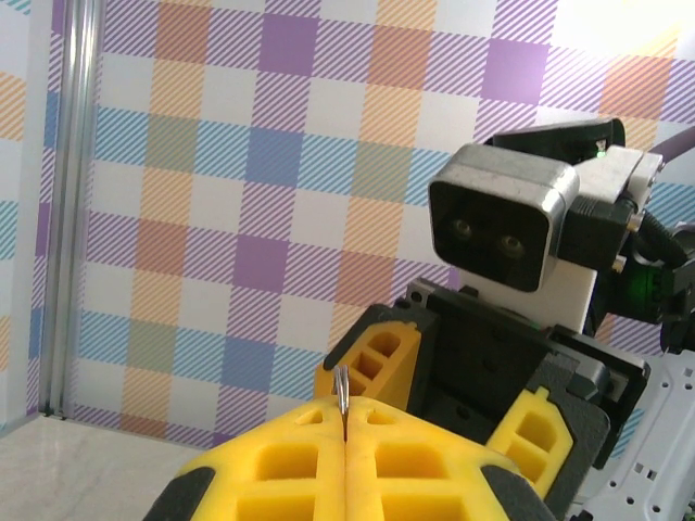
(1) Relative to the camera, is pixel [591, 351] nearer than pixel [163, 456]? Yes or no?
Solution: Yes.
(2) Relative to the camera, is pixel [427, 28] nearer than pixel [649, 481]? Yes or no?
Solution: No.
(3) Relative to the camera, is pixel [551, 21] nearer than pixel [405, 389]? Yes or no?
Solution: No.
